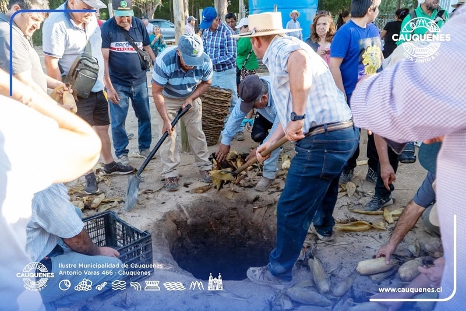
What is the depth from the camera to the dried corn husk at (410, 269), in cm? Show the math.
Opposite edges: (399, 276), (422, 260)
Actual size across the line of sight ≈ 20.1 cm
Size in pixels = √((422 - 399)² + (276 - 260)²) = 28 px
Focal length ≈ 380 px
Depth = focal length × actual size / size in pixels = 380 × 20.1 / 28 = 272.8 cm
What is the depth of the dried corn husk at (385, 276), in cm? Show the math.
Opposite edges: (369, 277), (398, 267)
Actual size across the line of sight ≈ 22.7 cm
Size in pixels = √((398 - 369)² + (277 - 267)²) = 31 px
Depth = focal length × actual size / size in pixels = 380 × 22.7 / 31 = 278.3 cm
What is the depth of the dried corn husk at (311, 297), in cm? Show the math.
Opposite edges: (285, 291), (332, 302)
Actual size across the line of sight ≈ 33.9 cm
Size in pixels = √((332 - 285)² + (302 - 291)²) = 48 px
Depth = focal length × actual size / size in pixels = 380 × 33.9 / 48 = 268.4 cm
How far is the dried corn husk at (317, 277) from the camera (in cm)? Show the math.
Opposite edges: (313, 256), (326, 292)
Actual size across the line of sight ≈ 29.4 cm
Size in pixels = √((326 - 313)² + (292 - 256)²) = 38 px
Depth = focal length × actual size / size in pixels = 380 × 29.4 / 38 = 294.0 cm
